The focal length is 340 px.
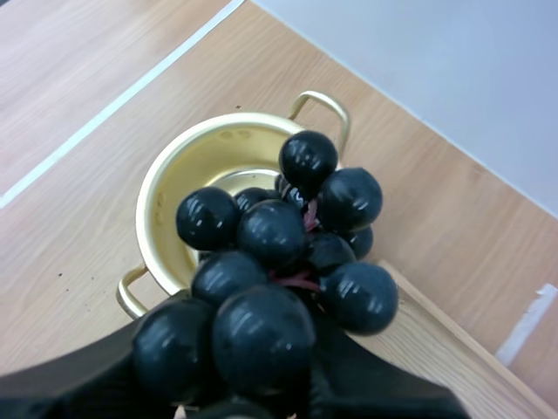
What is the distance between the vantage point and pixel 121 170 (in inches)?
13.71

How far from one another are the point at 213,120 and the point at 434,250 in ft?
0.76

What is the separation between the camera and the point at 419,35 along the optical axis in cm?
27.8

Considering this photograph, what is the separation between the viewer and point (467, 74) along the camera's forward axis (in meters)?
0.27

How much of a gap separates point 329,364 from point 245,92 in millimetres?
350

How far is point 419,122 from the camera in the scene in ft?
1.16

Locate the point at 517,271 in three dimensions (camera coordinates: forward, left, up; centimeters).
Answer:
(30.4, -21.5, -5.4)

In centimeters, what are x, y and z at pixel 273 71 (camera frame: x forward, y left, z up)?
(37.9, 0.9, 16.0)

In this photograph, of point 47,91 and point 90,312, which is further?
point 47,91

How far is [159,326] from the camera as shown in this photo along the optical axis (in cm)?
7.4

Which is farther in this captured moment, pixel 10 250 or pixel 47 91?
pixel 47 91

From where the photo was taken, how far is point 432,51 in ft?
0.92

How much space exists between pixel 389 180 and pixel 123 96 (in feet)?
0.99

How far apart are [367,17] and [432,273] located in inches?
9.47

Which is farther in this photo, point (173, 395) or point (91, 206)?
point (91, 206)

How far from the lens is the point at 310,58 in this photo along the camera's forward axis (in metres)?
0.38

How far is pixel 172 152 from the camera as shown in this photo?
0.896 feet

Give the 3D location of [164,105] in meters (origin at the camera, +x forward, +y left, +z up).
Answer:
(0.370, 0.128, 0.119)

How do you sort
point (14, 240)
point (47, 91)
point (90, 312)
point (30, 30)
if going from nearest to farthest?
point (90, 312), point (14, 240), point (47, 91), point (30, 30)

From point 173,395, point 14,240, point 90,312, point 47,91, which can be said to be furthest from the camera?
point 47,91

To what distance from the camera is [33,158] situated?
1.165 ft

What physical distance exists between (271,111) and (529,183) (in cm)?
26.0

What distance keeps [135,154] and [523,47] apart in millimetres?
345
